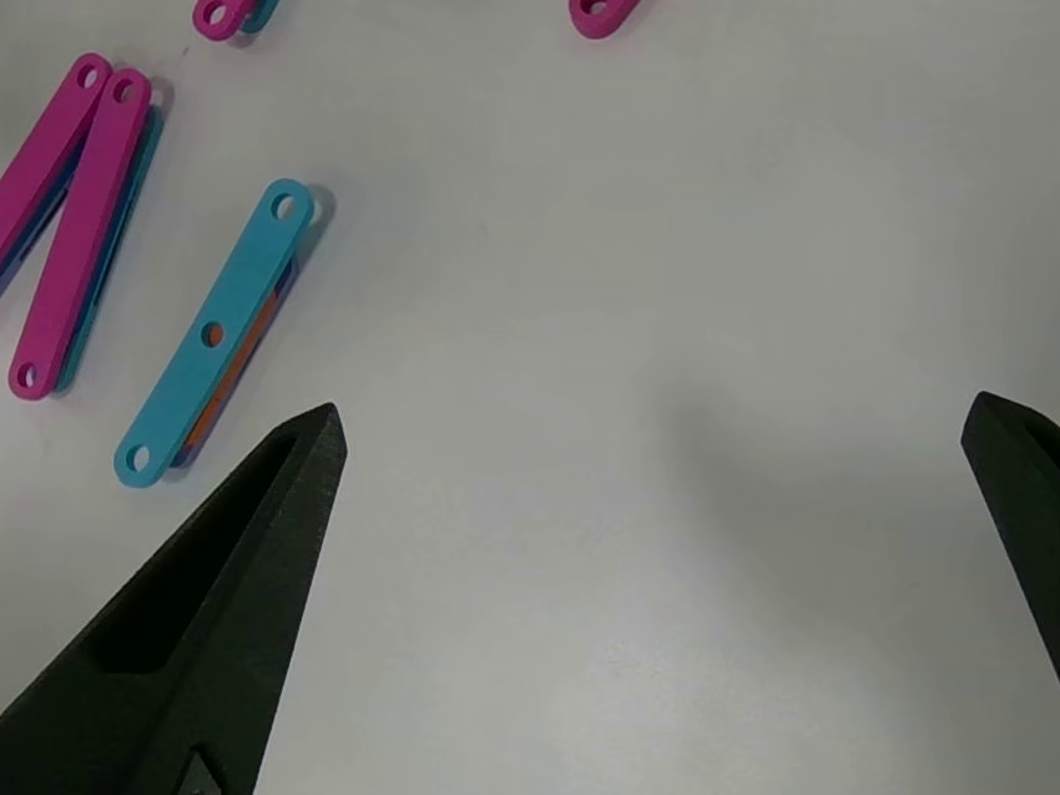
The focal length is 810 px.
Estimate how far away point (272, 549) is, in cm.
9.4
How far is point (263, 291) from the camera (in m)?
0.27
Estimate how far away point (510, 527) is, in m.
0.25
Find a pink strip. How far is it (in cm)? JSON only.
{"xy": [122, 104], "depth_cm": 30.4}
